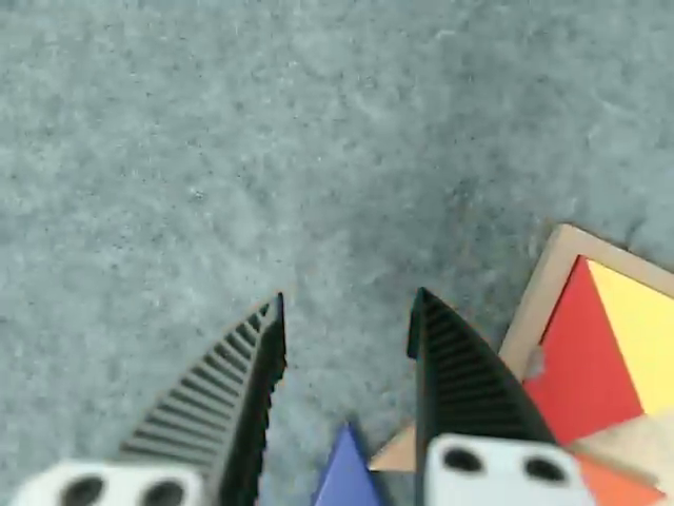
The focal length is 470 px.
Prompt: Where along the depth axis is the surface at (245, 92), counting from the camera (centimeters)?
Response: 19.8

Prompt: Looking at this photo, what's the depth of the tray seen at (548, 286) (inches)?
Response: 7.5

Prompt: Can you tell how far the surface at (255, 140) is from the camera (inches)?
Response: 7.8

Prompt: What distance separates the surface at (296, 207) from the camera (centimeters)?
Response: 19.6

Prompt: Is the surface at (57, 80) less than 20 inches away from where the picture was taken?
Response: Yes

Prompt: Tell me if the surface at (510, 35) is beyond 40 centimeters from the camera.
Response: No

